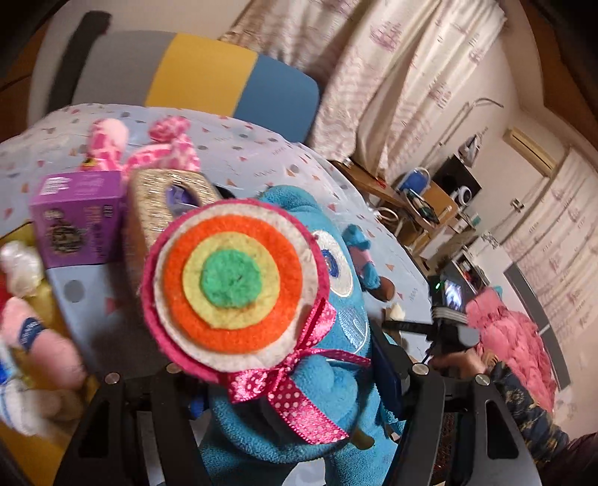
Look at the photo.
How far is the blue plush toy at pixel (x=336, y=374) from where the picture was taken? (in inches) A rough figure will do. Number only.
3
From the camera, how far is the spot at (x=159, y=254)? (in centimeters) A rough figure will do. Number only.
7
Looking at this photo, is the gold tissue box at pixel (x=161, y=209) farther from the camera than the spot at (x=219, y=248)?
yes
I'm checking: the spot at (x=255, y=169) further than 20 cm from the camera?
yes
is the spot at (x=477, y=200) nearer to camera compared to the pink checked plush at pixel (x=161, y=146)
no
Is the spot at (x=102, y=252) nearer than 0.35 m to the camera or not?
yes
